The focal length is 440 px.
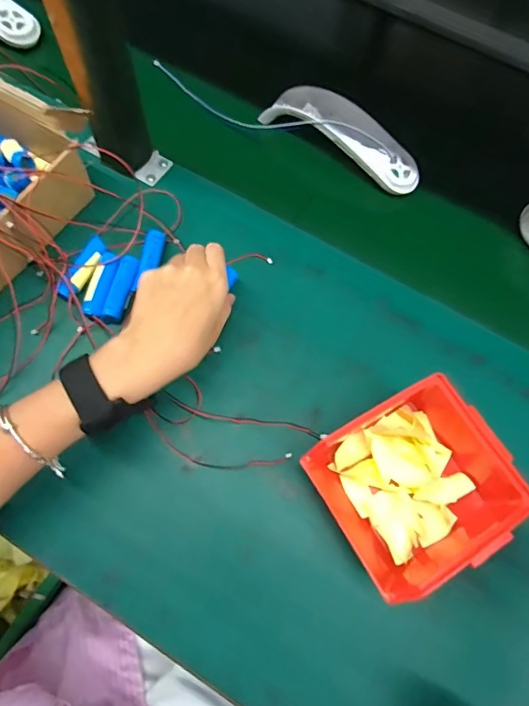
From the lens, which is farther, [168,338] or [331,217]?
[331,217]

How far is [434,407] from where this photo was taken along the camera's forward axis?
1.301 ft

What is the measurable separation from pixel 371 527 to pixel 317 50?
1242mm

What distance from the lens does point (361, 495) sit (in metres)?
0.373

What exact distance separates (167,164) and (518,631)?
574 millimetres

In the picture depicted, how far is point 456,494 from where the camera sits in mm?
374

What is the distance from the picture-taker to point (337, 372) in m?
0.416

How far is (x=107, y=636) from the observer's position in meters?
0.412

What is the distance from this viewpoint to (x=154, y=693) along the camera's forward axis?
1.234 feet

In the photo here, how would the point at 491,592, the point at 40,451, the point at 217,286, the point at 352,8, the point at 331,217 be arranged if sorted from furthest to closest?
the point at 352,8 > the point at 331,217 > the point at 491,592 > the point at 217,286 > the point at 40,451

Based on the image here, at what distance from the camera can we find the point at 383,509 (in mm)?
371

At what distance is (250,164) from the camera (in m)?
0.584

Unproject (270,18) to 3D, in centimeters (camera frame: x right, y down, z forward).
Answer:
(1.6, -85.1, 112.4)

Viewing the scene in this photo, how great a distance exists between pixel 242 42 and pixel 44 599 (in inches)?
51.42

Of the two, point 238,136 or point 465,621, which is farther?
point 238,136

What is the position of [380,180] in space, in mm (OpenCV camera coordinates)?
(129, -192, 492)

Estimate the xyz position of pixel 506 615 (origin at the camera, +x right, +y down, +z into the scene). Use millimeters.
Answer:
(218, 236, 396)

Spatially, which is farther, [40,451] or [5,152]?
[5,152]

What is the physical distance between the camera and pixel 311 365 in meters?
0.420

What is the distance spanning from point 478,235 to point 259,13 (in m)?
0.974

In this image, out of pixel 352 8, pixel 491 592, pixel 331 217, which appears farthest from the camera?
pixel 352 8

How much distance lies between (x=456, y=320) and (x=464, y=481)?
0.532ft

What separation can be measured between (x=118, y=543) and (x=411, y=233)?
47.1 centimetres
